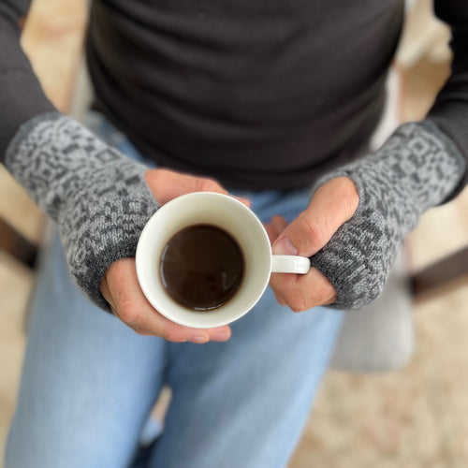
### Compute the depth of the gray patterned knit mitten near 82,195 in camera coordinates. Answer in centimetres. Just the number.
40.5

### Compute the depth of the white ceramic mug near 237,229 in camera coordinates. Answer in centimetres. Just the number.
40.2

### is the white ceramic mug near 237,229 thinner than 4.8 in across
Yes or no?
Yes.

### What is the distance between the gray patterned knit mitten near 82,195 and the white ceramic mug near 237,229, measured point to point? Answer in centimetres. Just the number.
10.5

